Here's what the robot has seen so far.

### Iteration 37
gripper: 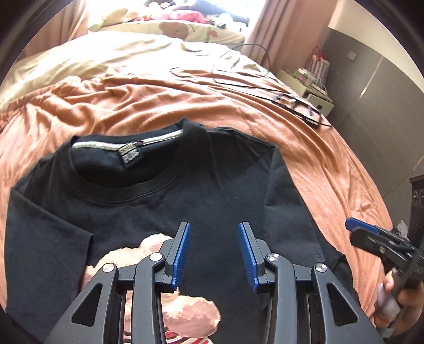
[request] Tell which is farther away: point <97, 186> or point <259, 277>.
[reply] point <97, 186>
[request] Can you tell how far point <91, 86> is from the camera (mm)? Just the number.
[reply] 262

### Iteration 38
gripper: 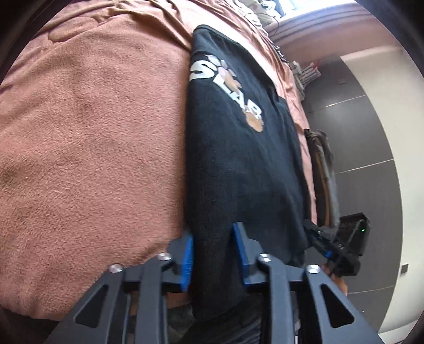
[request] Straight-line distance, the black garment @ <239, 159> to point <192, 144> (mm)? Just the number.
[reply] 44
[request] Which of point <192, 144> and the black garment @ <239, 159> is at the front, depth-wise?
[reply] point <192, 144>
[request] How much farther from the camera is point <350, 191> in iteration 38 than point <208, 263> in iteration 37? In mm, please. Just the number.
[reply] 885
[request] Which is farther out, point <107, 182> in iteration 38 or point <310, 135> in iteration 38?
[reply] point <310, 135> in iteration 38
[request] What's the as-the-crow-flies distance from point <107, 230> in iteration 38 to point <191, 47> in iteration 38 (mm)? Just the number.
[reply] 218
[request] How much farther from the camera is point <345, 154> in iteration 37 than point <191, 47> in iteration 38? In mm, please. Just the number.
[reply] 165
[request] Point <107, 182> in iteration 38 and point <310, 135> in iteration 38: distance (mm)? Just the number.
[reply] 607
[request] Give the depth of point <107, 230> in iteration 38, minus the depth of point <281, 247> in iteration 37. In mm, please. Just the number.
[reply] -101
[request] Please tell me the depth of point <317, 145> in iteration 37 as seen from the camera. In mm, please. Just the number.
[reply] 300
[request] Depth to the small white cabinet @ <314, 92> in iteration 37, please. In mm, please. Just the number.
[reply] 869
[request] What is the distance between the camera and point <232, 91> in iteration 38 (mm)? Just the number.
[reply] 165
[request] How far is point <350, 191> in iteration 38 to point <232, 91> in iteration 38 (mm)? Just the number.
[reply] 1474
